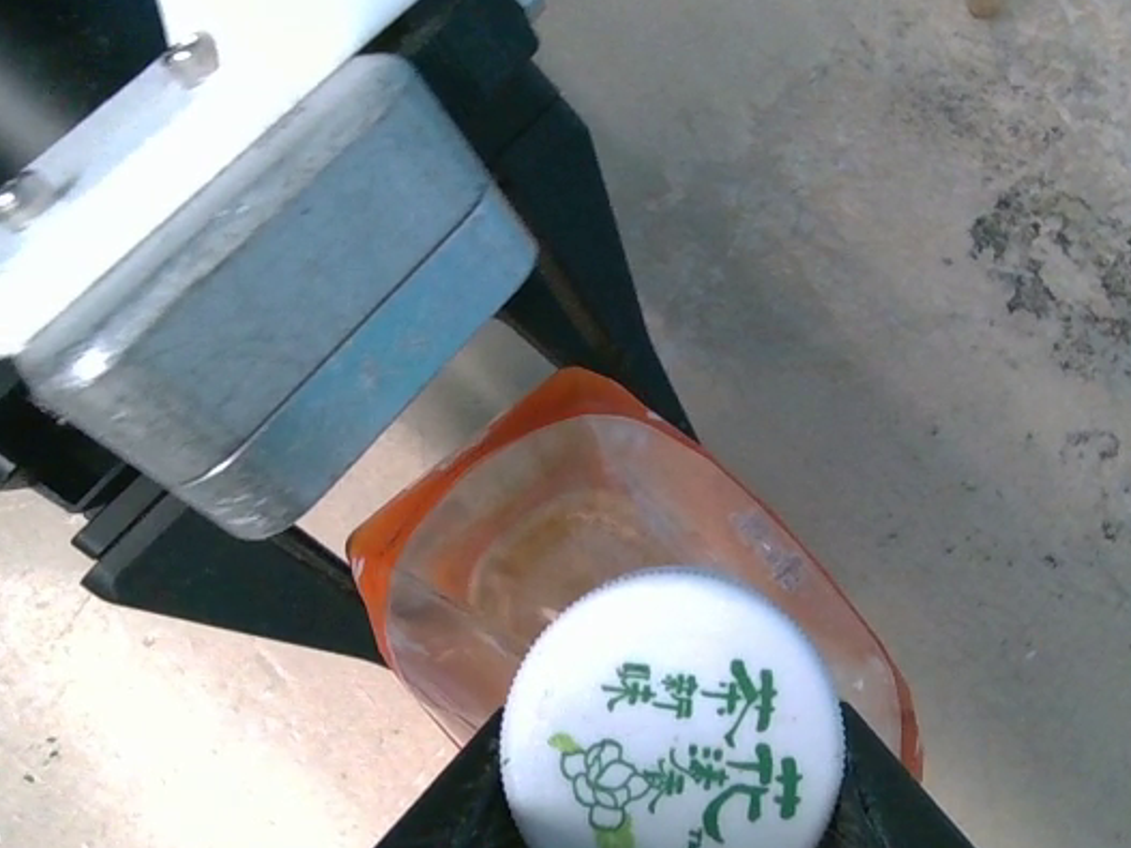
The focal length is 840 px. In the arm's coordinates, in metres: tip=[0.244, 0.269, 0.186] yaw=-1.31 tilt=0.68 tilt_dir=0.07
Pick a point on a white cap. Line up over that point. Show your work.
White cap: pixel (672, 746)
Where the gripper would land: (674, 745)
Offset right in the picture ≈ -0.003 m
Offset up in the picture ≈ 0.004 m
Picture right, in the arm's axes = (cos(yaw), sin(yaw)) = (cos(-1.31), sin(-1.31)) = (0.258, -0.966)
Picture up, in the arm's axes = (-sin(yaw), cos(yaw)) = (0.966, 0.258)
Move = offset right · picture right + offset up · picture up = -0.003 · (0.258, -0.966) + 0.004 · (0.966, 0.258) = (0.003, 0.004) m
Goal = tip + move = (0.244, 0.269) + (0.003, 0.004) = (0.247, 0.273) m
Distance to move = √(0.003² + 0.004²) = 0.005 m
Lined up to begin with (within 0.02 m)? 0.005 < 0.02, so yes
